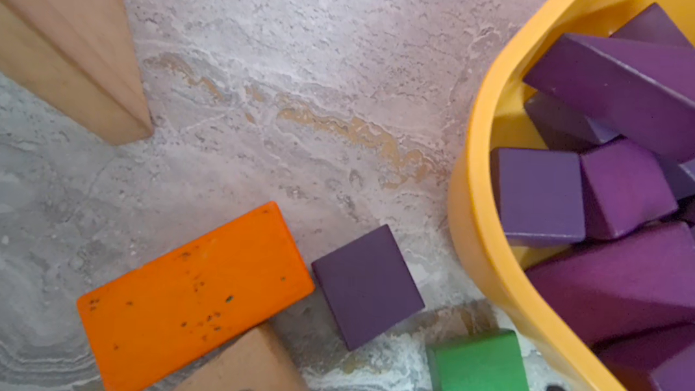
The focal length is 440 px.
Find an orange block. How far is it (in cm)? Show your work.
Location: (179, 306)
Endpoints: (169, 253), (216, 347)
Apparent span = √((216 − 169)² + (347 − 253)²) = 105 px
Physical span ≈ 2.9 cm
Depth = focal length × physical span ÷ apparent span = 440 × 2.9 ÷ 105 = 12.2 cm
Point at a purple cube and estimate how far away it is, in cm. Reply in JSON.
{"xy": [677, 366], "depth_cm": 12.7}
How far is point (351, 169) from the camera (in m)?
0.17
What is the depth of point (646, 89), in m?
0.13
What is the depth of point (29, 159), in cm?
15.4
